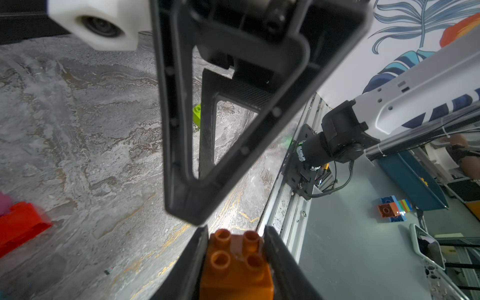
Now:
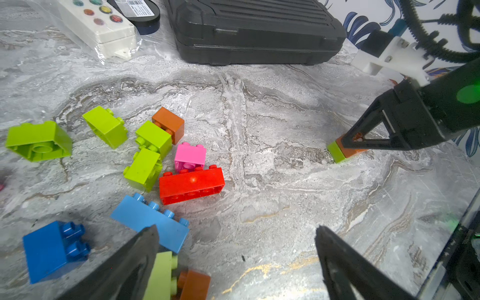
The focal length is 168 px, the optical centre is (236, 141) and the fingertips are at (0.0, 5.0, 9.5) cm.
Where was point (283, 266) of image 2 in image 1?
[156, 251]
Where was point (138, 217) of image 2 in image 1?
out of view
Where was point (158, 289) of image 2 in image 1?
out of view
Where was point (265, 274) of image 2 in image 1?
[136, 270]
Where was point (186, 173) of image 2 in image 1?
out of view
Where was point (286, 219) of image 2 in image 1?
[153, 207]
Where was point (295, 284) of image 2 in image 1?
[170, 257]
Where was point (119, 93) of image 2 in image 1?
out of view
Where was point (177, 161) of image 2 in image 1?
out of view
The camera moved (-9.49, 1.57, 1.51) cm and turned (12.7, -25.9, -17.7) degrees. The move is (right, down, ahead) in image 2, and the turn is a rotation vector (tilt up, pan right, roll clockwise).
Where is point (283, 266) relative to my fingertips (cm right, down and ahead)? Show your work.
Match in image 1: (156, 251)
Lens distortion: small
Without the rotation = (156, 251) rotated by (-12.7, 25.9, 17.7) degrees = (196, 270)
Parallax in x = 196 − 283 = -87 px
Pixels from centre = 196 − 236 = -40 px
Depth = (focal length × move right − pixels from centre × move ahead) ÷ parallax = (168 × (-9.49) − (-40) × 1.51) ÷ (-87) = (-1594.32 − (-60.4)) ÷ (-87) = -1533.92 ÷ (-87) = 17.6 cm
Right of the camera ≈ 4.9 cm
Down from the camera ≈ 12.3 cm
Offset = (right, down, depth) − fingertips = (4.9, 12.3, 17.6) − (0.0, 5.0, 9.5) = (4.9, 7.3, 8.1) cm
Would closing now pinch that exact spot? no
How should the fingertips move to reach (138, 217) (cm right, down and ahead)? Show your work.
Match in image 1: out of view, so can't triangulate
Depth ≈ 14.3 cm
Right of the camera ≈ -8.3 cm
Down from the camera ≈ 6.1 cm
Offset = (right, down, depth) − fingertips = (-8.3, 6.1, 14.3) − (0.0, 5.0, 9.5) = (-8.3, 1.1, 4.8) cm
Would closing now pinch that exact spot? no
